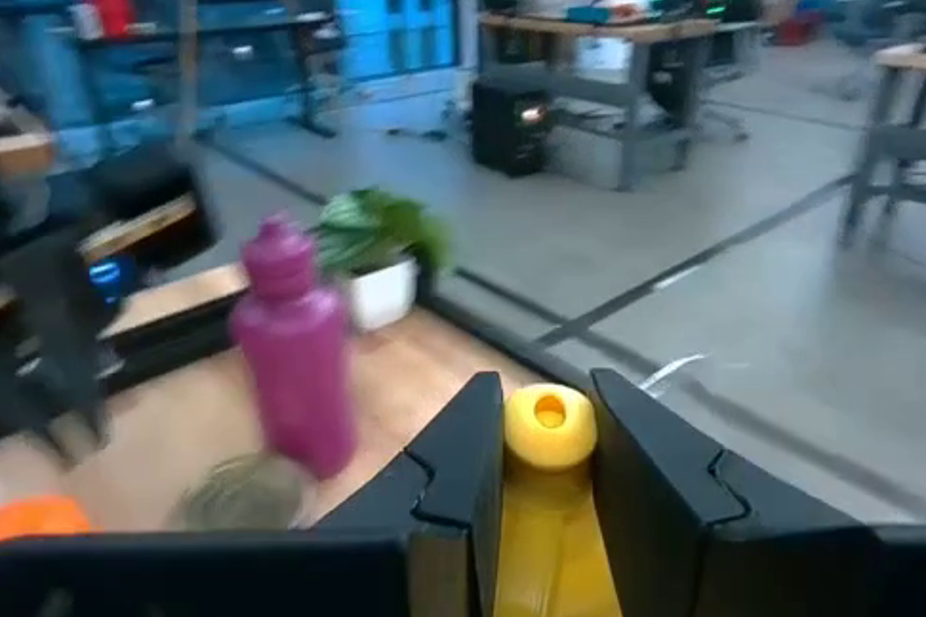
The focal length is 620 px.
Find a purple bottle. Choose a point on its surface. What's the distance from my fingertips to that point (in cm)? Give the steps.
Where the fingertips would meet: pixel (558, 404), depth ≈ 10.9 cm
Purple bottle: pixel (286, 320), depth ≈ 40.1 cm
Forward = object depth - fingertip depth = 40.1 - 10.9 = 29.2 cm
Right of the fingertips ≈ -14.7 cm
Down from the fingertips ≈ -0.4 cm
Distance = sqrt(forward^2 + right^2 + down^2) = sqrt(29.2^2 + (-14.7)^2 + (-0.4)^2) = 32.7 cm
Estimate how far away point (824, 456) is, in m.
1.667
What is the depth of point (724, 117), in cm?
430.6
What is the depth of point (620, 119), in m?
3.444
